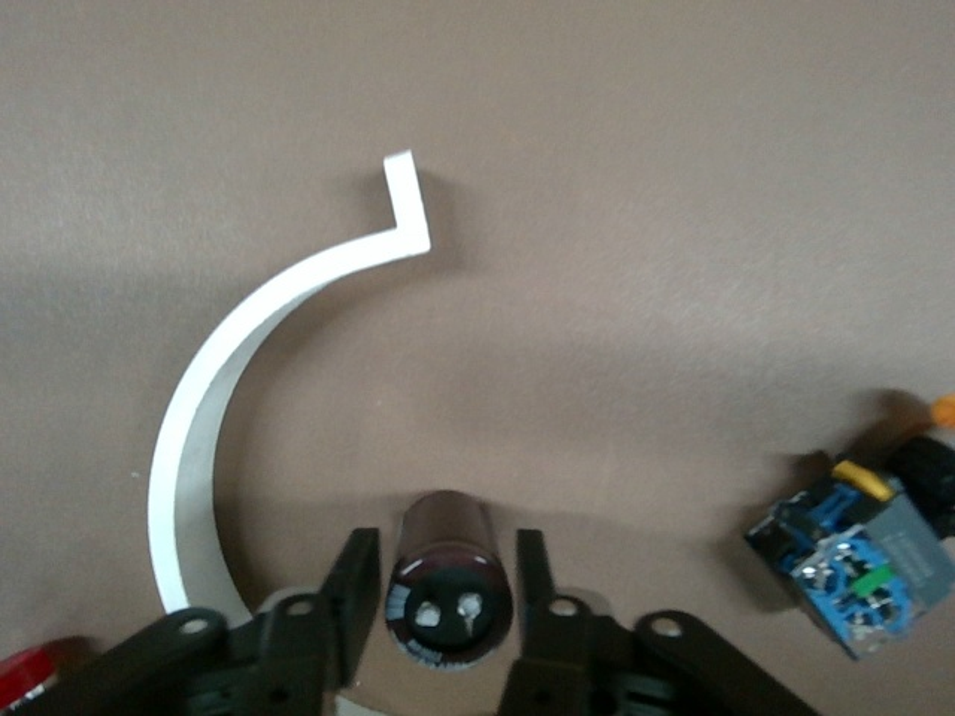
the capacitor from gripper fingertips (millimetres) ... 40
